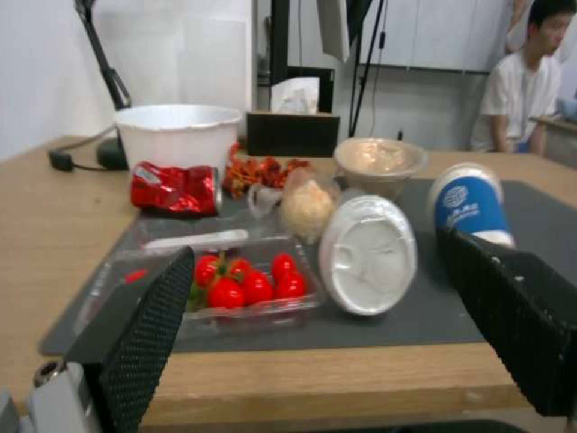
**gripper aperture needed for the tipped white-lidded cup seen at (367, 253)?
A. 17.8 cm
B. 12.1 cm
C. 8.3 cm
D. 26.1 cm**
C

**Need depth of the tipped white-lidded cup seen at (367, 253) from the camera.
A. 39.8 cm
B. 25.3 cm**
B

